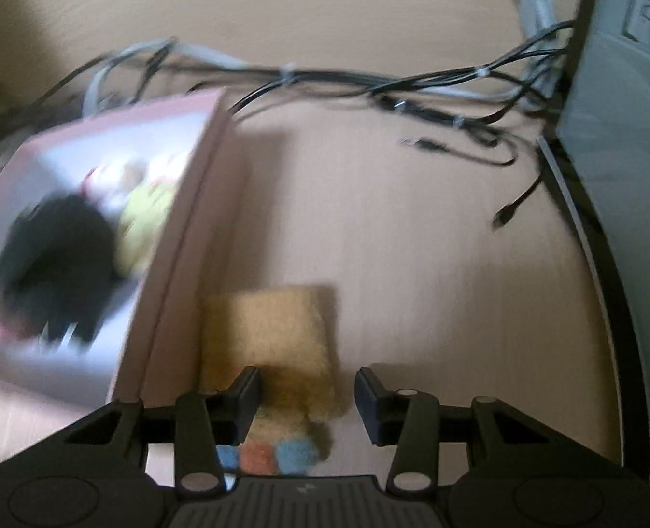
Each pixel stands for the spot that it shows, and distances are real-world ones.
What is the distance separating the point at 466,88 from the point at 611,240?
17.2 cm

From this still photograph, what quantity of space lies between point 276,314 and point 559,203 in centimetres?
20.5

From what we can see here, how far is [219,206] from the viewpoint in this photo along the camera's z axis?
0.19 meters

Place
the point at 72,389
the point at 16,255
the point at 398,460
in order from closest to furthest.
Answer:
the point at 398,460 → the point at 16,255 → the point at 72,389

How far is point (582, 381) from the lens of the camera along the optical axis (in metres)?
0.15

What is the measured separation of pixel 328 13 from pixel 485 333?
0.851 feet

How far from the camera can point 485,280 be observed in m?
0.19

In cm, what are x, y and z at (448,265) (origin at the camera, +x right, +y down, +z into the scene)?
(7.0, 0.0, 19.7)

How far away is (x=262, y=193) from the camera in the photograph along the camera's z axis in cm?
23.5

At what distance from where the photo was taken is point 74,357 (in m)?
0.17

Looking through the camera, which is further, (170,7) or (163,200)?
(170,7)

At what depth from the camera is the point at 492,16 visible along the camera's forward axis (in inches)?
8.58

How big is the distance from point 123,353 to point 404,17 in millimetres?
295

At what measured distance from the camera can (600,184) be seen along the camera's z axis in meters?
0.16

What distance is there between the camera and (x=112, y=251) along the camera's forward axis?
0.597ft

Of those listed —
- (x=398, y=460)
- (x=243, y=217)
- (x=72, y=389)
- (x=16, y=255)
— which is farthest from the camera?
(x=243, y=217)

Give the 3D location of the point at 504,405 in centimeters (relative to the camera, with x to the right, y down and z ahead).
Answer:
(4.8, 3.6, 8.1)

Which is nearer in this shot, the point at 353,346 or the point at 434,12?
the point at 353,346

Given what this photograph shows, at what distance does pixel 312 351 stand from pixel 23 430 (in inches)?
7.64

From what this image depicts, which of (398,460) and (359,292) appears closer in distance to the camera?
(398,460)

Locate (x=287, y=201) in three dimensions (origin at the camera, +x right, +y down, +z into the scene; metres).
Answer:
(-0.024, -0.040, 0.230)

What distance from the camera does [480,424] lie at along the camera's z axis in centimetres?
7.3

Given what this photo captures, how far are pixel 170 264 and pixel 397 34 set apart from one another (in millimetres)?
250
